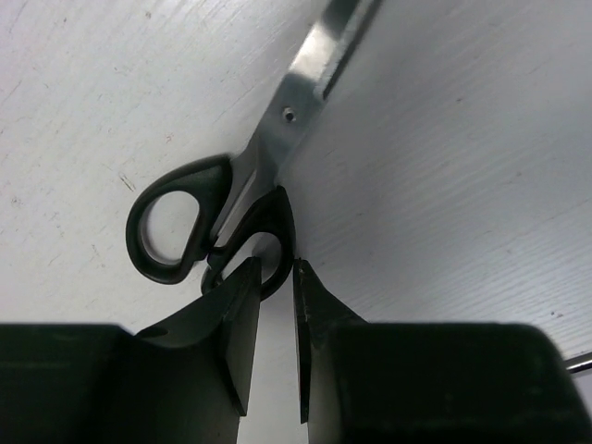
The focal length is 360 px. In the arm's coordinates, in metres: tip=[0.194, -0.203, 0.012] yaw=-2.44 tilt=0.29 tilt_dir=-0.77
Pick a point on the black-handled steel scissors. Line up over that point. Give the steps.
Black-handled steel scissors: at (241, 199)
Where the gripper would land: (276, 266)
Gap right in the picture ≈ -0.011 m
Gap up in the picture ≈ 0.032 m
Picture right, in the arm's axes = (cos(yaw), sin(yaw)) = (cos(-2.44), sin(-2.44)) = (-0.764, -0.645)
Picture up, in the arm's axes = (-sin(yaw), cos(yaw)) = (0.645, -0.764)
Move = gap right * picture right + gap up * picture up = -0.011 * (-0.764, -0.645) + 0.032 * (0.645, -0.764) = (0.029, -0.017) m
New position = tip + move = (0.194, -0.203) + (0.029, -0.017) = (0.223, -0.220) m
Length of the move = sqrt(0.029^2 + (-0.017)^2) = 0.034 m
Already lined up (within 0.02 m)? 0.034 >= 0.02, so no
